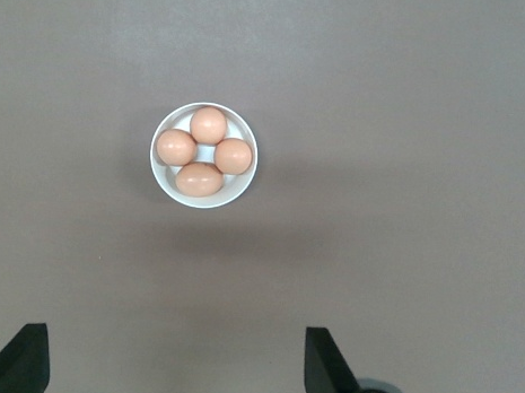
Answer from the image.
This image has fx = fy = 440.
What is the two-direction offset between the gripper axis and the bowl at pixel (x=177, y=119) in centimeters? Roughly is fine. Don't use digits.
two centimetres left and nine centimetres up
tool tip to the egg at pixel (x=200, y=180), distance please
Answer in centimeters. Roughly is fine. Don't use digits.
thirty-three centimetres
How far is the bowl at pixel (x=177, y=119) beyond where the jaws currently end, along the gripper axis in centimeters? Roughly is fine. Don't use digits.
thirty-five centimetres
